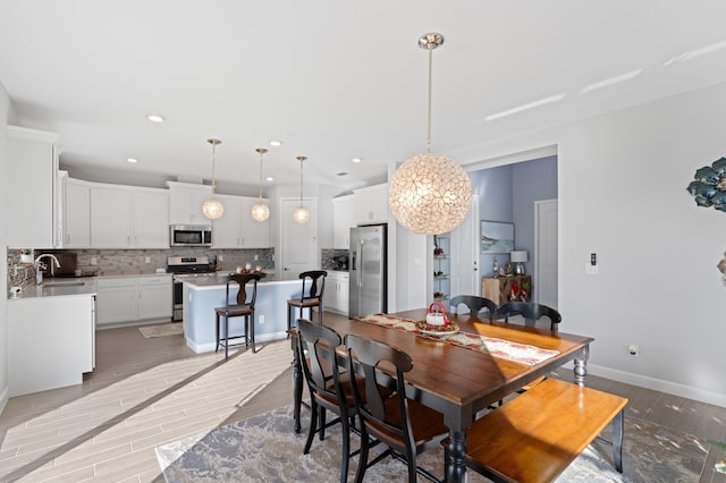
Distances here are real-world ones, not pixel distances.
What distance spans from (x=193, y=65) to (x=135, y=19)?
0.57 m

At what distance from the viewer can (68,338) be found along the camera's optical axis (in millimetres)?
3598

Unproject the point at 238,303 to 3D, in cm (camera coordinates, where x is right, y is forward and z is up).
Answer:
(-156, 460, -78)

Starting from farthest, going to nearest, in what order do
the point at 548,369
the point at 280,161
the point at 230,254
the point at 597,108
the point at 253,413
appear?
the point at 230,254, the point at 280,161, the point at 597,108, the point at 253,413, the point at 548,369

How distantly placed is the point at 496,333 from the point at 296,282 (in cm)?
351

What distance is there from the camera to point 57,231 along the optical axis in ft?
12.3

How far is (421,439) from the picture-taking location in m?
1.79

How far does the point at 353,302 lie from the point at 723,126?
5274 millimetres

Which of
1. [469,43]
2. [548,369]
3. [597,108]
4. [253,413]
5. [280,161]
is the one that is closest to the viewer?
[548,369]

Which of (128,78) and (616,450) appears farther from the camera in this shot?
(128,78)

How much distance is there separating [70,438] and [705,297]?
515 centimetres

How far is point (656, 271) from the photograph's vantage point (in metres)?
3.41

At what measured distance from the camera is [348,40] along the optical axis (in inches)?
96.7

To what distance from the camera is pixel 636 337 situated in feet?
11.5

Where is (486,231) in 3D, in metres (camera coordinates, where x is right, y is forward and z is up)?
(2.28, 6.80, 0.18)

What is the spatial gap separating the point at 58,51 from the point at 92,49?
0.27m

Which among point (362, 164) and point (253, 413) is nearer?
point (253, 413)

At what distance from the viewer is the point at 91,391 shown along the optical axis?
344 centimetres

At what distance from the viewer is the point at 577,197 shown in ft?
12.9

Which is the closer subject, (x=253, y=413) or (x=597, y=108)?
(x=253, y=413)

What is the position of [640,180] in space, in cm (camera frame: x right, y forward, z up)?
(265, 351, 58)

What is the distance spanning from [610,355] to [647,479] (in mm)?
1749

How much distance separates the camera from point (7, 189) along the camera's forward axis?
3.36 metres
